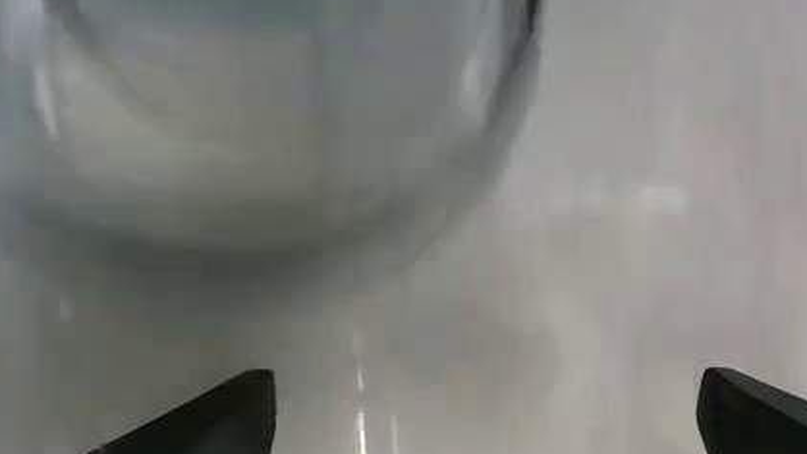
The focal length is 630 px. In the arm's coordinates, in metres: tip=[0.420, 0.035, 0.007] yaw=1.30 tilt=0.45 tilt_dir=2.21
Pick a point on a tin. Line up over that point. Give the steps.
Tin: at (195, 85)
Where the gripper would land: (463, 389)
Gap right in the image ~ -0.052 m
Gap up in the image ~ 0.056 m
Image right, in the arm's axes = (cos(yaw), sin(yaw)) = (cos(1.30), sin(1.30)) = (0.267, 0.964)
Image up, in the arm's axes = (-sin(yaw), cos(yaw)) = (-0.964, 0.267)
Move = gap right * image right + gap up * image up = -0.052 * (0.267, 0.964) + 0.056 * (-0.964, 0.267) = (-0.068, -0.035) m
Target = tip + move = (0.420, 0.035) + (-0.068, -0.035) = (0.352, 0.000) m
Length of the move = sqrt((-0.068)**2 + (-0.035)**2) = 0.076 m
Lined up before the move (within 0.02 m)? 0.076 >= 0.02, so no
